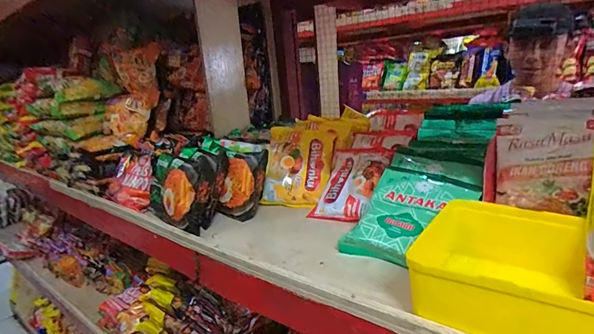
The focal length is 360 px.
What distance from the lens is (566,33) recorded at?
105.1 centimetres

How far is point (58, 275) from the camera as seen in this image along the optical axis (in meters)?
1.14

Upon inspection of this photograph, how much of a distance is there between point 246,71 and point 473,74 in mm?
1255

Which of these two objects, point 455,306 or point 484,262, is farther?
point 484,262

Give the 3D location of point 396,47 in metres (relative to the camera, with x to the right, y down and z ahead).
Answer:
(0.531, -0.636, 1.920)

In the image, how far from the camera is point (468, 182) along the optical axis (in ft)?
1.35

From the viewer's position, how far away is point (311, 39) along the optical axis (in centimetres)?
88.1

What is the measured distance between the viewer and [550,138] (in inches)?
15.28

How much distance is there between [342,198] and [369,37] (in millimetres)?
1597

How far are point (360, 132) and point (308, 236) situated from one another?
23.4 centimetres

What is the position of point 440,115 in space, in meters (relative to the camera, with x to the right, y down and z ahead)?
(0.220, -0.079, 0.551)

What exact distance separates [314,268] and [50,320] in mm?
1313

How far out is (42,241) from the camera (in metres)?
1.36

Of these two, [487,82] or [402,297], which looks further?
[487,82]

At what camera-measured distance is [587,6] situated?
56.74 inches

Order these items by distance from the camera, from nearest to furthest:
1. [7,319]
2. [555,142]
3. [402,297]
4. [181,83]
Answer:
[402,297], [555,142], [181,83], [7,319]

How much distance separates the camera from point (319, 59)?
0.92 meters

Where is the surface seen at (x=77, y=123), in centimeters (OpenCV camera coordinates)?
(-45.0, -9.0, 73.7)

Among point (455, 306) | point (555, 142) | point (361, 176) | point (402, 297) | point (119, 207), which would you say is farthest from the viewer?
point (119, 207)

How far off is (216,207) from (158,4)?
403 mm

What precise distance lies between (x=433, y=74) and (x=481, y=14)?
30.8cm

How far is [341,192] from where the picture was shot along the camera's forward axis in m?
0.52

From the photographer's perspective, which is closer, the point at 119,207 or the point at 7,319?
the point at 119,207
